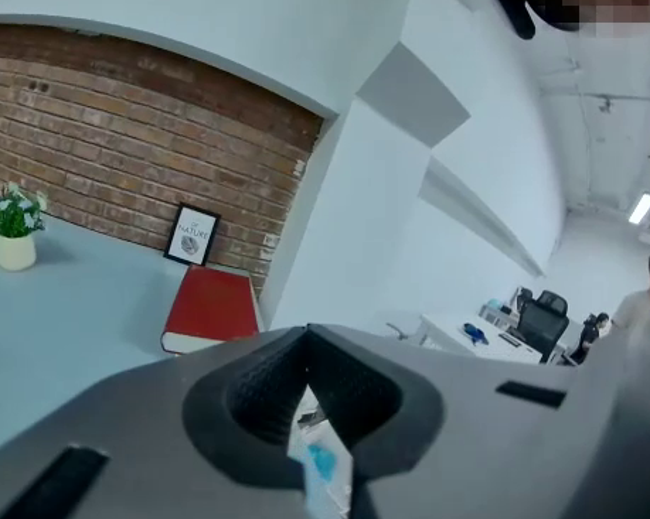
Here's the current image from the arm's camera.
Q1. Could you check which is nearer to the camera, point column 259, row 218 or point column 149, row 279? Answer in a sentence.
A1. Of point column 259, row 218 and point column 149, row 279, the camera is closer to point column 149, row 279.

Q2. If you stretched a string from point column 244, row 201 straight to point column 259, row 218, how long would it be, in centimeters? Answer in a sentence.
A2. The vector from point column 244, row 201 to point column 259, row 218 has a length of 9.0 centimeters.

Q3. Tell me the distance from the camera to point column 125, row 224. Use centimeters. Answer in a sentence.
A3. The depth of point column 125, row 224 is 56.7 centimeters.

